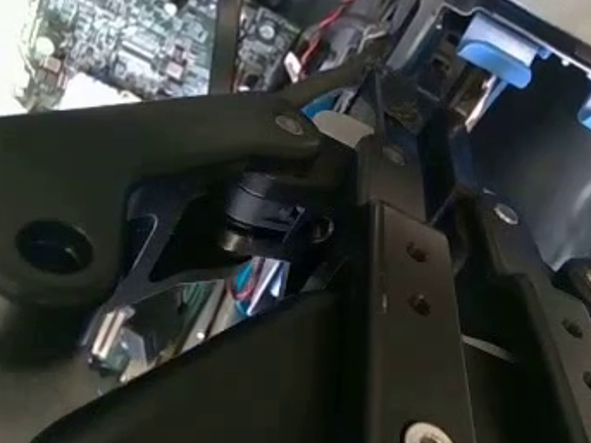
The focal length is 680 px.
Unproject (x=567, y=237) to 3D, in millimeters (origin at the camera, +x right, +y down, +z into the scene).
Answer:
(79, 5, 191)

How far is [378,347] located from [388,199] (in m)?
0.039

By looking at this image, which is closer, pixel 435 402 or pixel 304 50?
pixel 435 402

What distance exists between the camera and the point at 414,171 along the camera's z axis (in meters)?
0.121

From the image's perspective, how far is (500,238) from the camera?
113mm

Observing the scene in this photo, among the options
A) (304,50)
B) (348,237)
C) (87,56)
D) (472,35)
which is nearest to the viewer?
(348,237)

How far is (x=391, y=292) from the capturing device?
0.270 feet

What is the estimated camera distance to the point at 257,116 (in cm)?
10.7

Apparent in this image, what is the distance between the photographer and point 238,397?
0.236ft

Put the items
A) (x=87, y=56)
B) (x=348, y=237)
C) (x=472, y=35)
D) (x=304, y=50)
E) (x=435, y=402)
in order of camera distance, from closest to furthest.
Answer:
1. (x=435, y=402)
2. (x=348, y=237)
3. (x=472, y=35)
4. (x=304, y=50)
5. (x=87, y=56)

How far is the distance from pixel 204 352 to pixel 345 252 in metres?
0.029

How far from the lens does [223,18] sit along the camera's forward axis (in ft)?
0.662

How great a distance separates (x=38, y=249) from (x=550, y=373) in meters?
0.060

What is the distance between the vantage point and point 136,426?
65 millimetres

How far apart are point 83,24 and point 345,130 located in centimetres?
22.3

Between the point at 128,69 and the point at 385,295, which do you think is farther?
the point at 128,69

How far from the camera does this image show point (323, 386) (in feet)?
0.253

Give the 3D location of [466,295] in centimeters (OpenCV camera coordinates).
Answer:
(2.8, 1.2, 11.2)

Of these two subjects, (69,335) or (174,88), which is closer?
(69,335)

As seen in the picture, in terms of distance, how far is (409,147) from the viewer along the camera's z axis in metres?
0.127

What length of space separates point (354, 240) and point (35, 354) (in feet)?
0.140

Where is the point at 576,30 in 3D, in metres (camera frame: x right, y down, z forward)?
(0.052, -0.035, 0.118)
